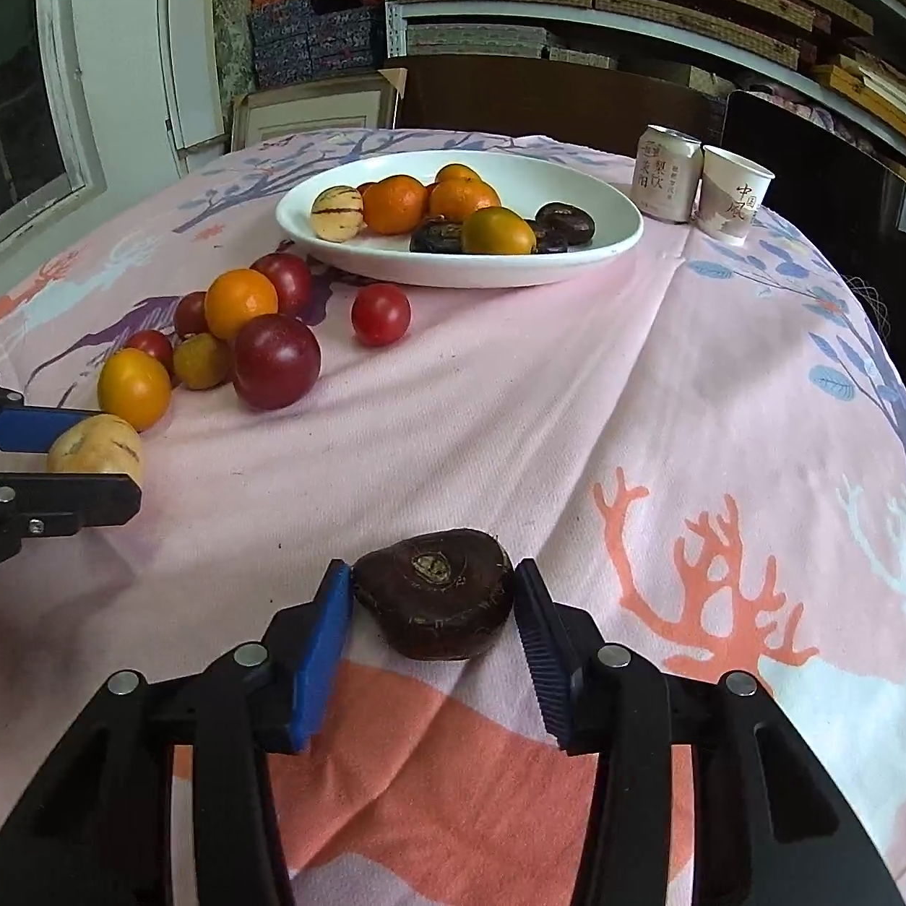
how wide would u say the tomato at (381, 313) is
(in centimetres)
~2.8 cm.

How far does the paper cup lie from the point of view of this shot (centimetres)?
~26.6 cm.

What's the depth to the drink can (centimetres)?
~28.6 cm.

